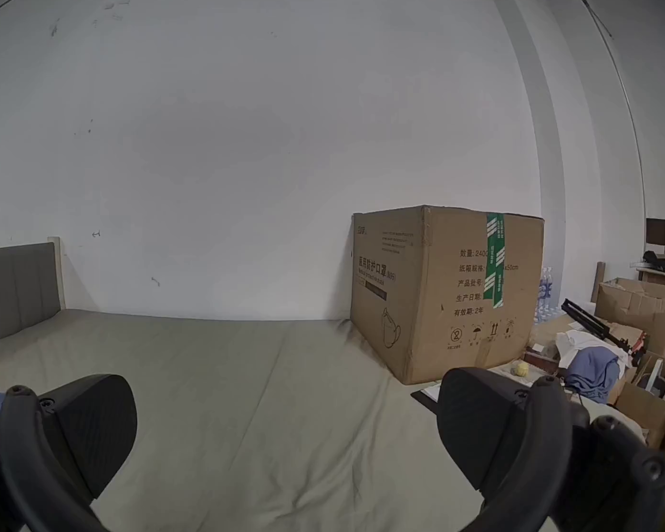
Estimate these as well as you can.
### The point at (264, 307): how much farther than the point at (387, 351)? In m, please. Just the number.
0.344

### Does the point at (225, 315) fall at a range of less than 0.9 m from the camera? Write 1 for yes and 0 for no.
0

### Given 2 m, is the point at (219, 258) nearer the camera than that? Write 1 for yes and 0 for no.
1

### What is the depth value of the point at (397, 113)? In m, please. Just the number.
1.226

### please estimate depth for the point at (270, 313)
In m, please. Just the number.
1.221

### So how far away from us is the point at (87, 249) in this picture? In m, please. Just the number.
0.953

